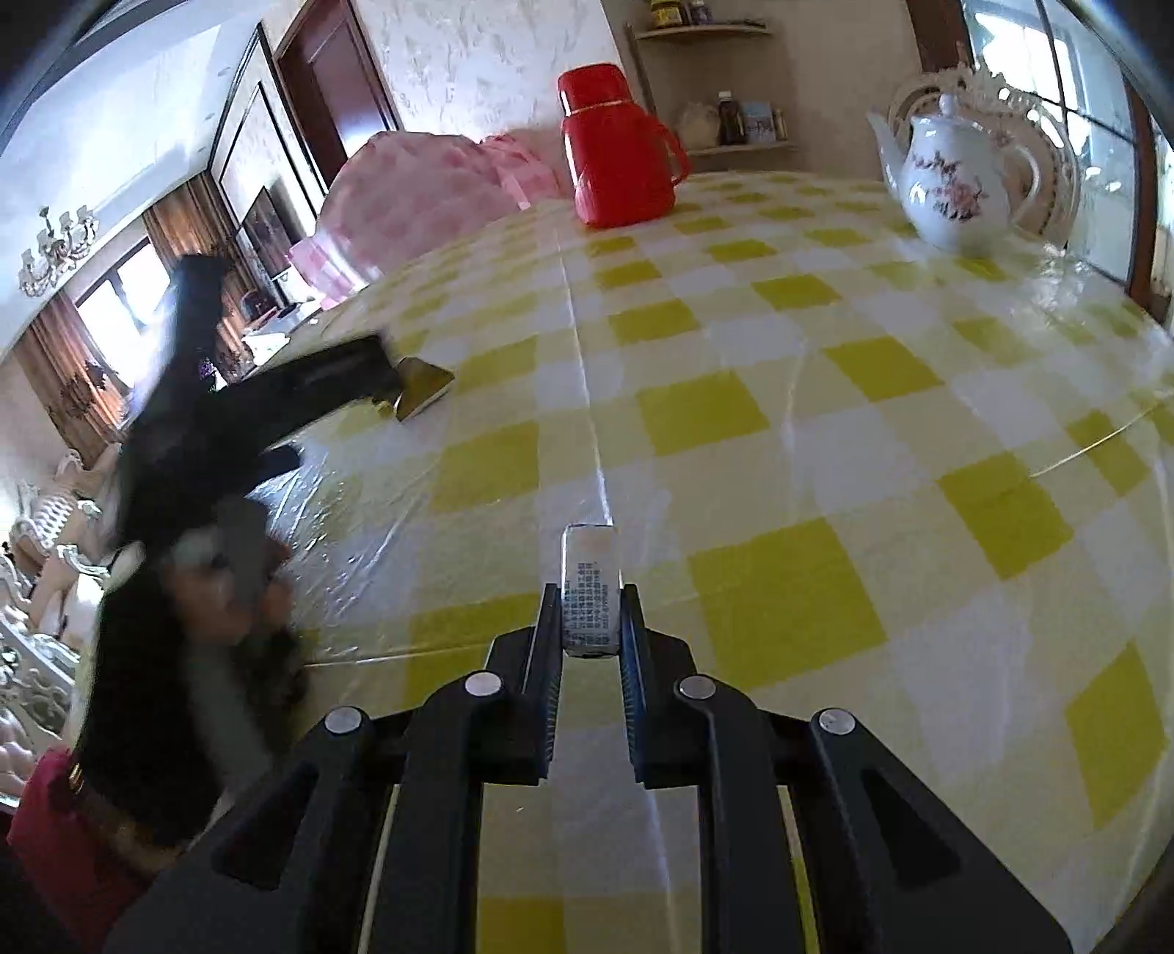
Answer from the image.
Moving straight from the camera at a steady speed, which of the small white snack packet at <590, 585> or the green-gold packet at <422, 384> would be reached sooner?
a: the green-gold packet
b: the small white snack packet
b: the small white snack packet

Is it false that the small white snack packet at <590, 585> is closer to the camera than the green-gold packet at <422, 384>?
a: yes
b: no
b: no

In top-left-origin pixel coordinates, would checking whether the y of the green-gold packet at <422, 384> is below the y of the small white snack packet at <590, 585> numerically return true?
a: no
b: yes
b: yes

